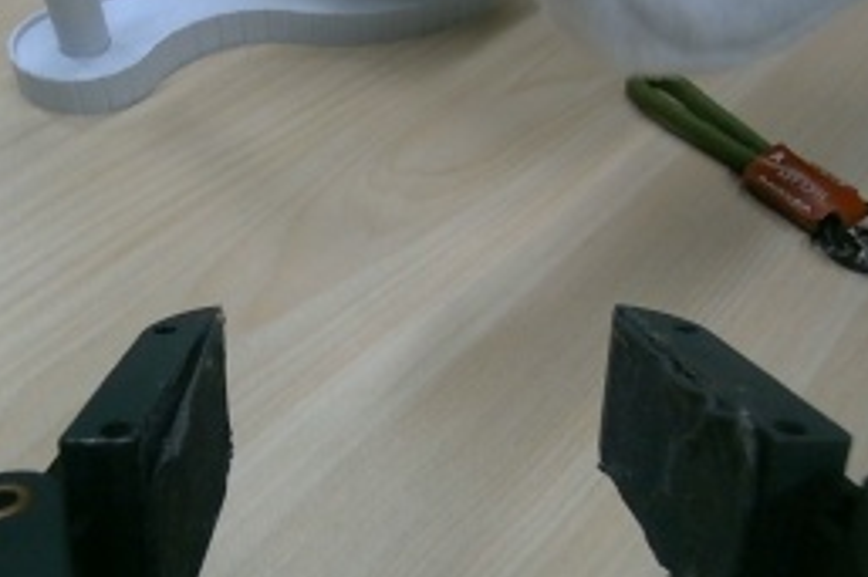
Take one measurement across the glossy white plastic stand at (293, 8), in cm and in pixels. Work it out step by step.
Real size ~ 18.9 cm
Endpoints: (48, 8), (484, 8)
Size in the image = 484 - 48 = 436 px
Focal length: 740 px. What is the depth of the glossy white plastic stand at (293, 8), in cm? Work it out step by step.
Distance = focal length * real size / size in the image = 740 * 18.9 / 436 = 32.1 cm
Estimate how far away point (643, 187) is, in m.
0.271
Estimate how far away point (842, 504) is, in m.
0.069
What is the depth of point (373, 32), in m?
0.314
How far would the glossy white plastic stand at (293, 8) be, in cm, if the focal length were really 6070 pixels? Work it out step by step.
Distance = focal length * real size / size in the image = 6070 * 18.9 / 436 = 263.1 cm
